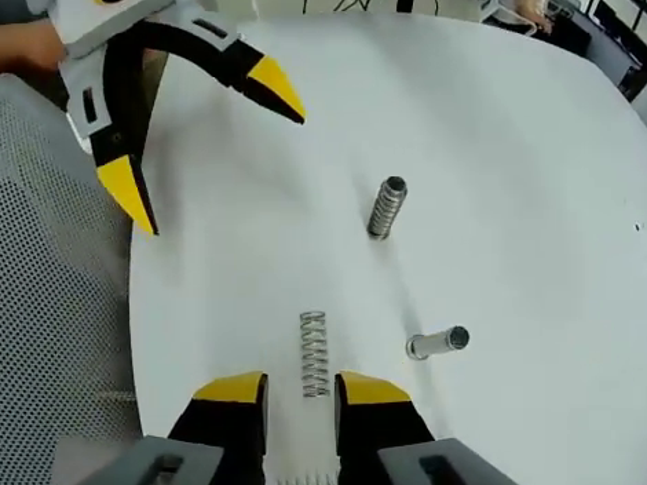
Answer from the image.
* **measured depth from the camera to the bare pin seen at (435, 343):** 13.4cm
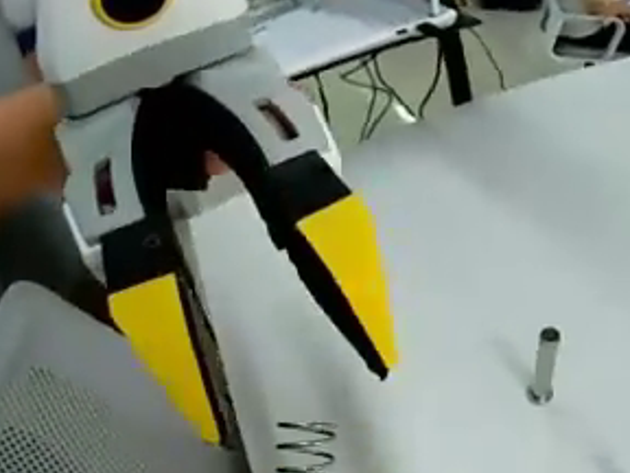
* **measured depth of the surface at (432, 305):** 34.2cm
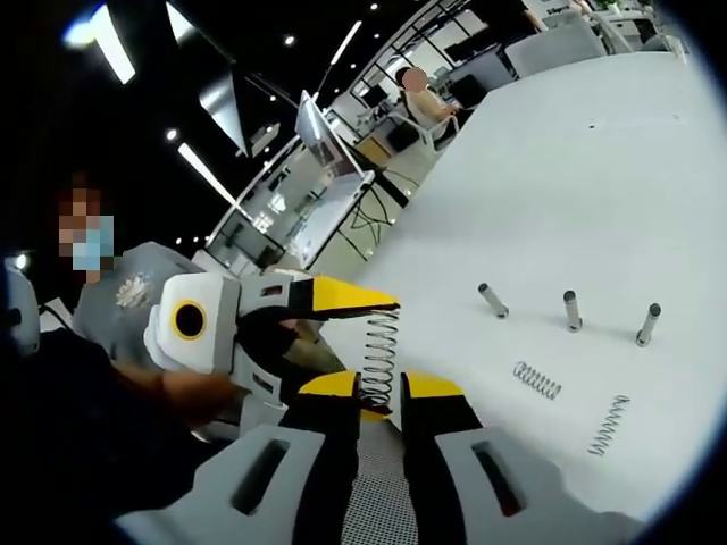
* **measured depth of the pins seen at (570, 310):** 14.7cm
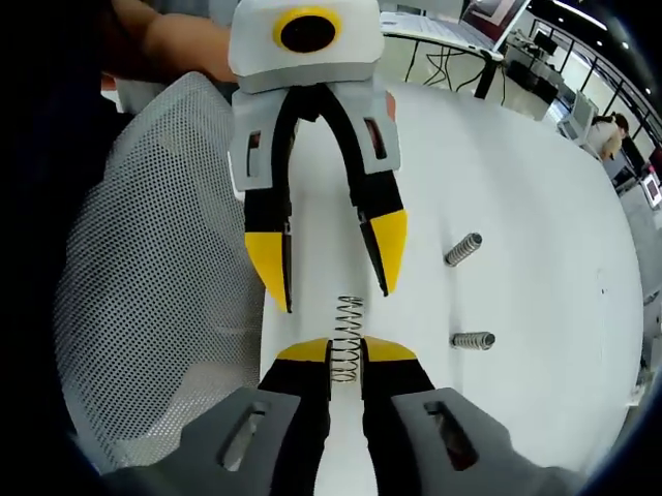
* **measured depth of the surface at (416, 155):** 27.6cm
